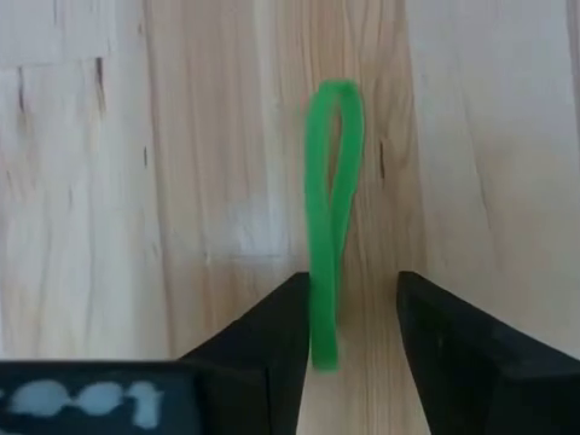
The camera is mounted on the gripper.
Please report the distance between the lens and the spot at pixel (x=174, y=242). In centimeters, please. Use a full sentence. From the lens, the spot at pixel (x=174, y=242) is about 11.9 cm away.
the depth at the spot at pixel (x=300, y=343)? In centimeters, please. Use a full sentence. The distance between the lens and the spot at pixel (x=300, y=343) is 8.3 cm.
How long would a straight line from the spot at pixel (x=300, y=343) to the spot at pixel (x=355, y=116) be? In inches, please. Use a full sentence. Taking depth into account, the spot at pixel (x=300, y=343) and the spot at pixel (x=355, y=116) are 2.5 in apart.
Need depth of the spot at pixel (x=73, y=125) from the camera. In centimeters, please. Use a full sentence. Measured from the camera, the spot at pixel (x=73, y=125) is 12.6 cm away.
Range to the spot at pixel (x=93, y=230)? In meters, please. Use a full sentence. Along the camera's viewing axis, the spot at pixel (x=93, y=230) is 0.124 m out.
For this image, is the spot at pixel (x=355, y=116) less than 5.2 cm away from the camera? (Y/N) N.
